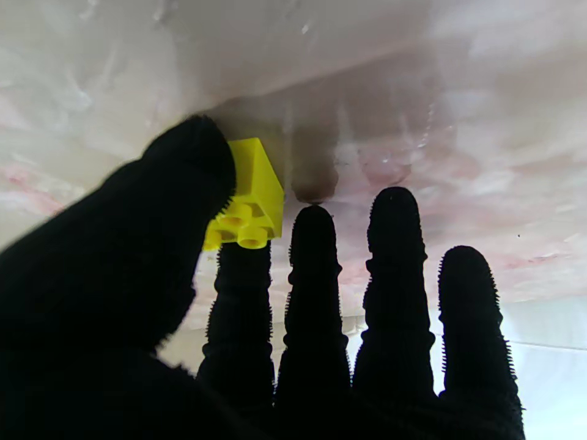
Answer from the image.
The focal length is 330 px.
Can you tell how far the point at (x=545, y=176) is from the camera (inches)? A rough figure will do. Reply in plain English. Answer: The distance from the camera to the point at (x=545, y=176) is 5 in.
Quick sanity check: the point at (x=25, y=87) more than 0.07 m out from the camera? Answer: Yes.
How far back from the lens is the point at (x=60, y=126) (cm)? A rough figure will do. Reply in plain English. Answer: In camera coordinates, the point at (x=60, y=126) has a depth of 10 cm.
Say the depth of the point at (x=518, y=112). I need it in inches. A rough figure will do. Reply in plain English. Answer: Seen from the camera, the point at (x=518, y=112) lies at a depth of 4 in.
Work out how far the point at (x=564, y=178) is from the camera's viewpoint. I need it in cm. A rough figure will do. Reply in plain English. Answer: In this image, the depth of the point at (x=564, y=178) is roughly 12 cm.
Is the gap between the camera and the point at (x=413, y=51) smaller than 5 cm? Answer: No.
